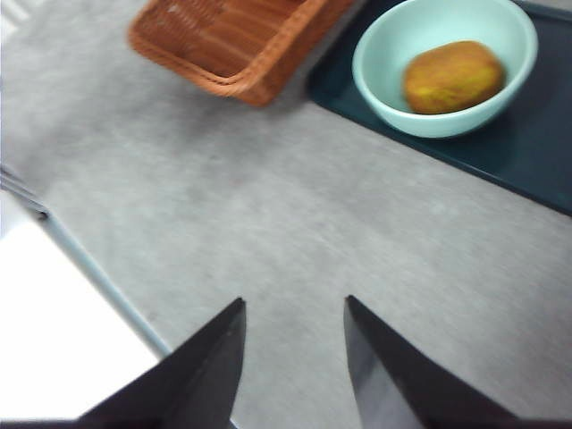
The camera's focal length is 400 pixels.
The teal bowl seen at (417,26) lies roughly 29.7 cm from the fingertips.
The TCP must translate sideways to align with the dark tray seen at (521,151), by 16.6 cm right.
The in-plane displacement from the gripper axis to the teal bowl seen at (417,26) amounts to 10.2 cm right and 9.5 cm up.
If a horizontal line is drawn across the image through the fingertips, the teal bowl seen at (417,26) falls above it.
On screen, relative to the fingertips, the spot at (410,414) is lower.
